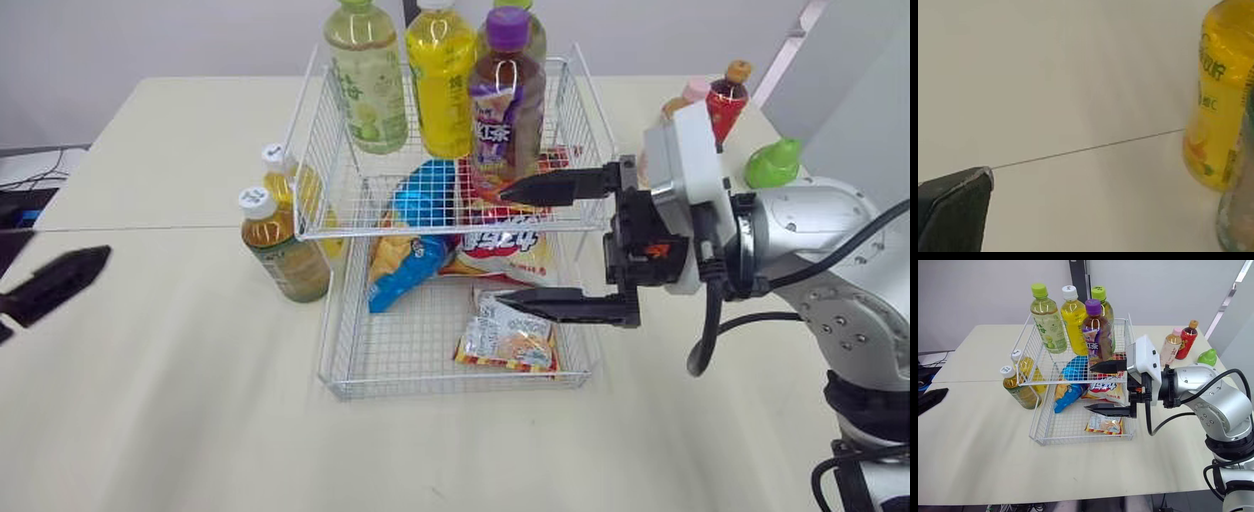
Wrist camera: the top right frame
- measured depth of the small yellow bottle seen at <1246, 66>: 10 inches
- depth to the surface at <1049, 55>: 18 inches
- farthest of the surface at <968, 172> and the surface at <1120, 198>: The surface at <1120, 198>
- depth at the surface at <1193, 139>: 13 inches
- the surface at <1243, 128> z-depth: 9 inches
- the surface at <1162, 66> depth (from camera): 17 inches
